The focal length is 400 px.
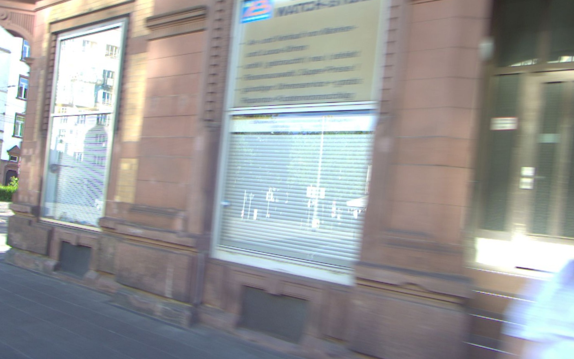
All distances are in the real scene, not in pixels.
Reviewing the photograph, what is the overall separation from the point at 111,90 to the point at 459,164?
15.9 ft

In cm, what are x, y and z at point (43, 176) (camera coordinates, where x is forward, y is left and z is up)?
(655, 416, 6)

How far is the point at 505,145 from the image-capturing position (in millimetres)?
5102

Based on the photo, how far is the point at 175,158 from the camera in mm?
4690

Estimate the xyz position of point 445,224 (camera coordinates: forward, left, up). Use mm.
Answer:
(3365, -1270, -358)

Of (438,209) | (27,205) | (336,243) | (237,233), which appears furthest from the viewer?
(27,205)

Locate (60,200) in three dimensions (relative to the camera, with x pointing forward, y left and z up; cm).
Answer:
(669, 396, -34)

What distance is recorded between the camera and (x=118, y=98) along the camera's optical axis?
230 inches

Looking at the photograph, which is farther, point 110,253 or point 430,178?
point 110,253

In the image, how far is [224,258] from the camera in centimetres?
453

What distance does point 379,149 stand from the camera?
11.9 feet

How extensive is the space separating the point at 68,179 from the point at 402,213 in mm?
5716

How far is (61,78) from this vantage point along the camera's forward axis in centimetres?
665

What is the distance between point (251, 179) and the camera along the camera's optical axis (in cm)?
456

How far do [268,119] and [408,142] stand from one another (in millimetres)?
1592

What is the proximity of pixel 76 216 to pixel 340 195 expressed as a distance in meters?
4.74

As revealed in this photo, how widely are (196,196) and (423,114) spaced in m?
2.47

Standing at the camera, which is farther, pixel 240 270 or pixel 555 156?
pixel 555 156

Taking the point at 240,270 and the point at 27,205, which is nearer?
the point at 240,270

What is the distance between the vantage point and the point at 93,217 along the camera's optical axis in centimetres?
622

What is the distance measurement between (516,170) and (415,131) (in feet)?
7.10

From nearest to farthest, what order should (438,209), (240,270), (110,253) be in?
(438,209) → (240,270) → (110,253)

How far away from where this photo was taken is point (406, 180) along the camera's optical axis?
11.5 feet
